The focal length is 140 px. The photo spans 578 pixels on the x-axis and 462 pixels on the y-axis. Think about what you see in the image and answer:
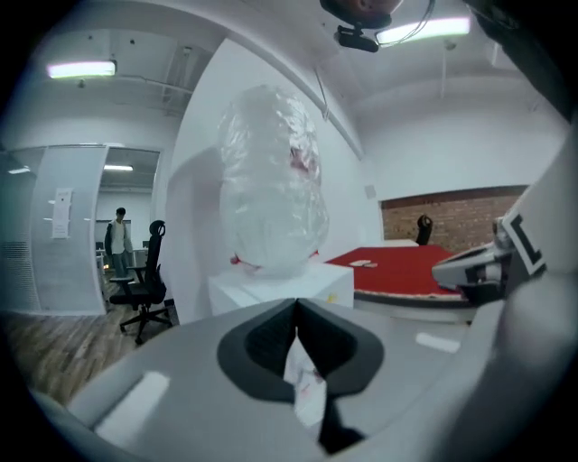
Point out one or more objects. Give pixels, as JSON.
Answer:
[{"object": "office chair", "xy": [144, 288]}, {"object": "person", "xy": [116, 238]}]

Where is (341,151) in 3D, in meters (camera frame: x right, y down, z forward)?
(0.556, -0.867, 1.306)

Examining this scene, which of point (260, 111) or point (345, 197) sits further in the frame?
point (345, 197)

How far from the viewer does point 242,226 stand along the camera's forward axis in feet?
0.809

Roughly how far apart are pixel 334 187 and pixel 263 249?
0.972 metres

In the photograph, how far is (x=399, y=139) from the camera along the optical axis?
1.597 meters

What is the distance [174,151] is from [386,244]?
1881 mm

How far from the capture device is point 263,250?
24.9 cm

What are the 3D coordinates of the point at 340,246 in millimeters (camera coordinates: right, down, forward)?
(392, 128, 1041)

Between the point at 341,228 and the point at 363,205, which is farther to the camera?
the point at 363,205

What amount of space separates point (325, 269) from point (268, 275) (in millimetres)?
133

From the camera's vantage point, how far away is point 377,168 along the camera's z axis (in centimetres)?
189.2

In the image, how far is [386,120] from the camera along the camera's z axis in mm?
1659

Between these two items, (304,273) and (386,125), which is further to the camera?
(386,125)

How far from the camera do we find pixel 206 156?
367mm

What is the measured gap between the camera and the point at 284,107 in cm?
24.4

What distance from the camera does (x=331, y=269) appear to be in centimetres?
30.8

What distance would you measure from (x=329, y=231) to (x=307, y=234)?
0.700 meters
